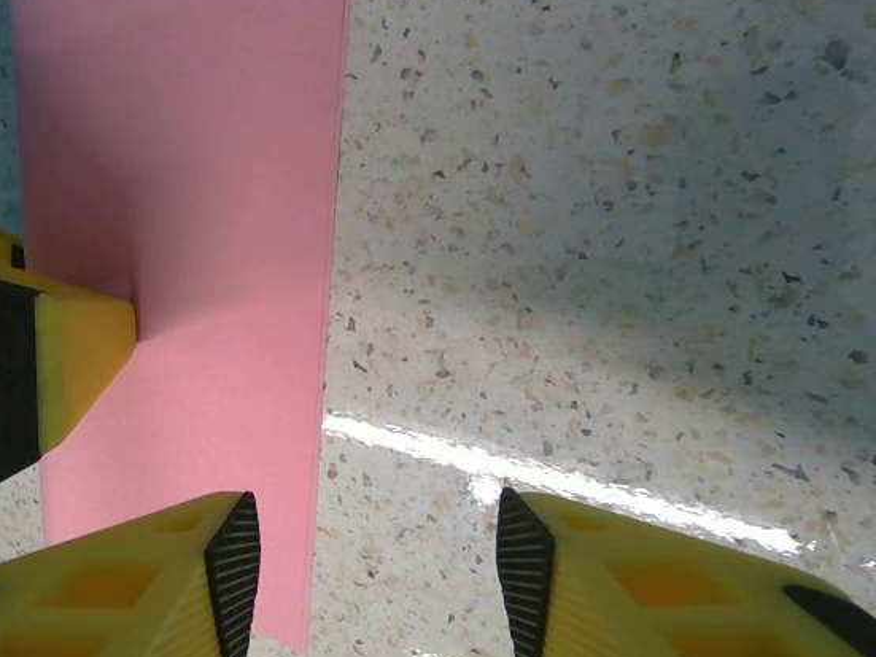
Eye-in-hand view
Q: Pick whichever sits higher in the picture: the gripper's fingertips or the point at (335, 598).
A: the gripper's fingertips
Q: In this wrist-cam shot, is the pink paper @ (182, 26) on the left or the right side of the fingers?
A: left
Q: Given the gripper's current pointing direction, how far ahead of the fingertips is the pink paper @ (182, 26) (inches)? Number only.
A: 3.8
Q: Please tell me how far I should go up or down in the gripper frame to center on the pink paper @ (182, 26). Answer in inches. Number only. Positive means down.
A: -2.5
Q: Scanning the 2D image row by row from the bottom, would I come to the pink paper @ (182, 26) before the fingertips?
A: no
